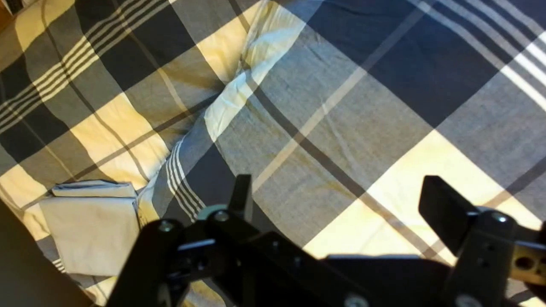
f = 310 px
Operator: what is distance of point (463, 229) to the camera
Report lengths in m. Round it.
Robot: Around 0.12 metres
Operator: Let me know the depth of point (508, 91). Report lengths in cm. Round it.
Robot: Around 25 centimetres
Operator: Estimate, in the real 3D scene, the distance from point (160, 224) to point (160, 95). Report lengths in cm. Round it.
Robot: Around 44 centimetres
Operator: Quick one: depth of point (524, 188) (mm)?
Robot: Around 266 millimetres
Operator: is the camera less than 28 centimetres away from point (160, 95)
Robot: No
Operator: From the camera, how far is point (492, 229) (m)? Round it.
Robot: Around 0.11 metres
